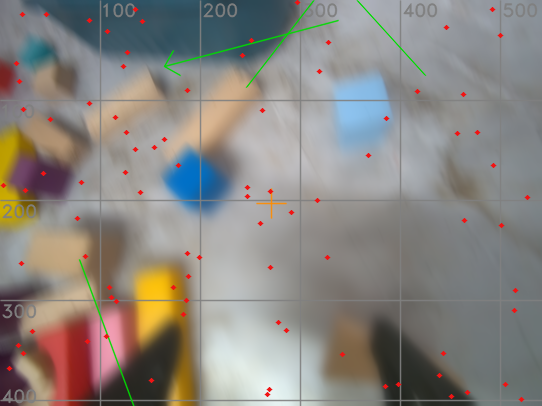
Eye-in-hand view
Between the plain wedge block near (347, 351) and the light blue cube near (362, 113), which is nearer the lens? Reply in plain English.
That would be the plain wedge block.

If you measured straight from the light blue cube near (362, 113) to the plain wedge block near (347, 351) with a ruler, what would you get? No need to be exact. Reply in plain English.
Around 12 centimeters, point to point.

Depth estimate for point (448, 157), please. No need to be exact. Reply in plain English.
About 14 centimeters.

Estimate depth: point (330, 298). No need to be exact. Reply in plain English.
I'd say 15 centimeters.

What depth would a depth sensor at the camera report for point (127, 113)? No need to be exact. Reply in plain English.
Maybe 21 centimeters.

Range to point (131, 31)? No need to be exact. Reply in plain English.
Maybe 19 centimeters.

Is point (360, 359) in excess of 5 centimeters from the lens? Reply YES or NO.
YES

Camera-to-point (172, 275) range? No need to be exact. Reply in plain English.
About 16 centimeters.

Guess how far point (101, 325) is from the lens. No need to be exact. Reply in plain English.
It's about 17 centimeters away.

